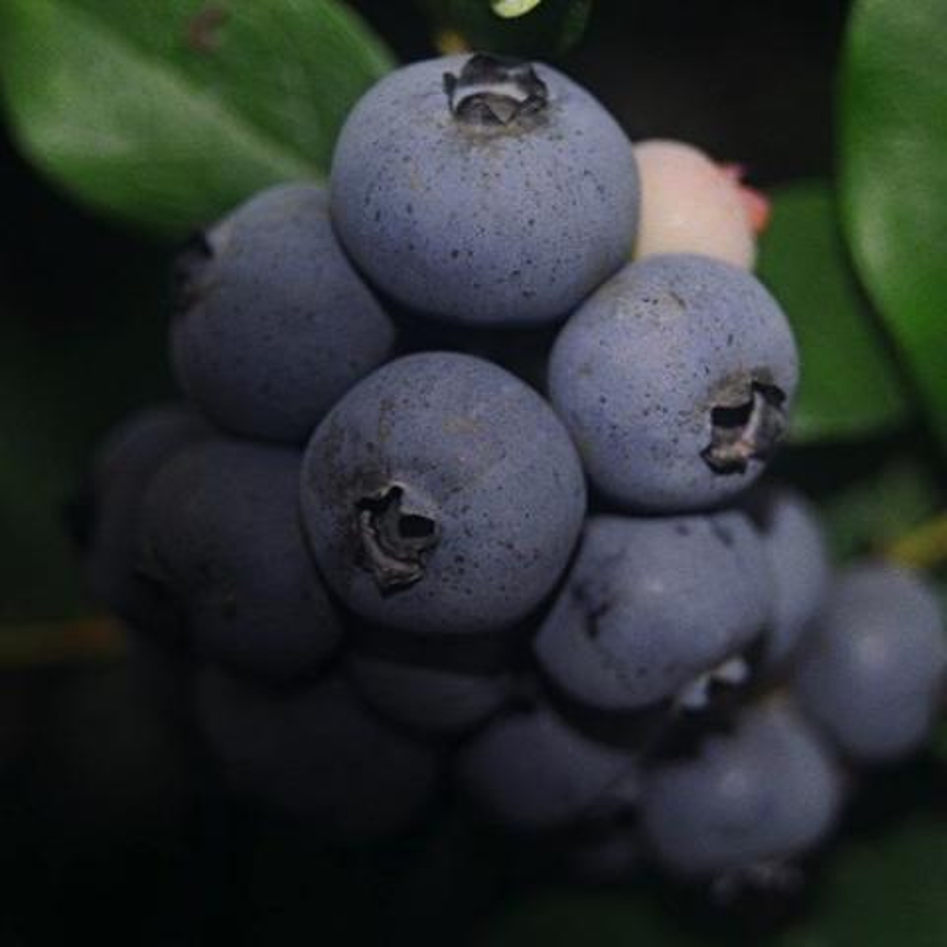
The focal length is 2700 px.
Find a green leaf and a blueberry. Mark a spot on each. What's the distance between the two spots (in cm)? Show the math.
Green leaf: pixel (827, 322), depth ≈ 16.4 cm
Blueberry: pixel (486, 192), depth ≈ 13.6 cm
Difference across the image ≈ 2.1 cm
Depth difference = 16.4 - 13.6 = 2.8 cm
Straight-line distance = sqrt(difference across the image^2 + depth difference^2) = sqrt(2.1^2 + 2.8^2) = 3.5 cm
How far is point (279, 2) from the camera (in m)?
0.153
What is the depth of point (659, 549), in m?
0.146
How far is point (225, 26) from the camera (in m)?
0.154
